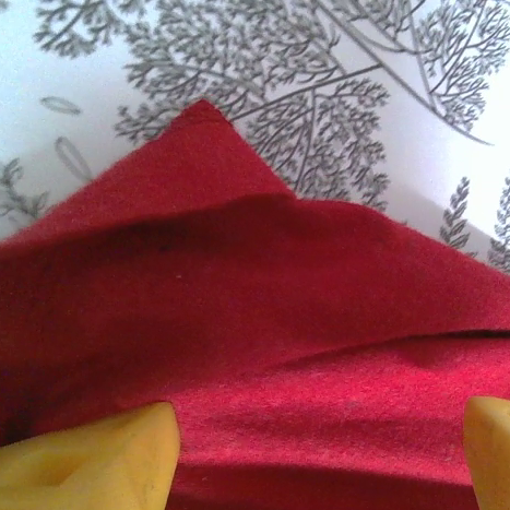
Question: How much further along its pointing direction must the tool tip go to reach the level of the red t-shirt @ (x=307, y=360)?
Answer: I'd say 1.2 centimetres.

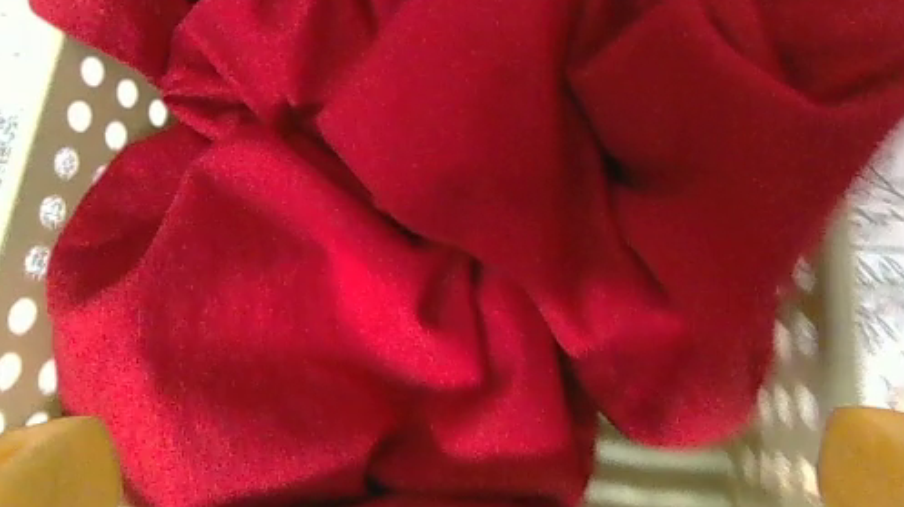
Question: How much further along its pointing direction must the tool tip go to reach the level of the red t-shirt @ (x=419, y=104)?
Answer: I'd say 9.8 centimetres.

